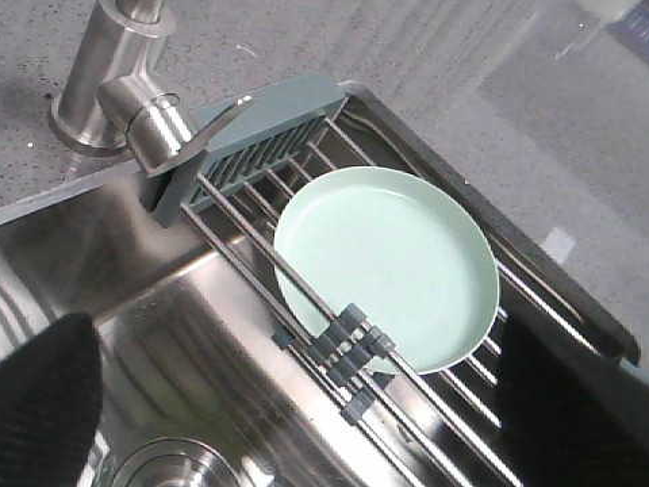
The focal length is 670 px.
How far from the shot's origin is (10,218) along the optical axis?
35.9 centimetres

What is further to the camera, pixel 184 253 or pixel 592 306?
pixel 592 306

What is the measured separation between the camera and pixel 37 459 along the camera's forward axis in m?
0.089

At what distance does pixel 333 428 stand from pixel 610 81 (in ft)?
2.345

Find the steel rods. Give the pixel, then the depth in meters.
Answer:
(536, 299), 0.587 meters

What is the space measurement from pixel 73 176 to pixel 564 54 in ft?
2.669

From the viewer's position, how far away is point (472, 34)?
2.845ft

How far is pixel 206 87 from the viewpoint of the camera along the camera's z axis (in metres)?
0.509

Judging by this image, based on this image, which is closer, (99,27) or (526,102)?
(99,27)

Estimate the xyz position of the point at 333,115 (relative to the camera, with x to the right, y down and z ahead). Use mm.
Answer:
(8, -116, 595)

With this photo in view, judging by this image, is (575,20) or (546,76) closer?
(546,76)

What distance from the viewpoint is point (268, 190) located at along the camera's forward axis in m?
0.567

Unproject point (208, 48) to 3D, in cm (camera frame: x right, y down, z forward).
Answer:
(-9.7, -16.4, 54.5)

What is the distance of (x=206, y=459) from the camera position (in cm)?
53.8

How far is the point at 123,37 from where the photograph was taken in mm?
347

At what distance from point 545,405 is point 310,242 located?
1.443ft

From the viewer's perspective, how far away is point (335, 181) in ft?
1.852

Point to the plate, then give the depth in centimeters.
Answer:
(387, 264), 56.0 centimeters
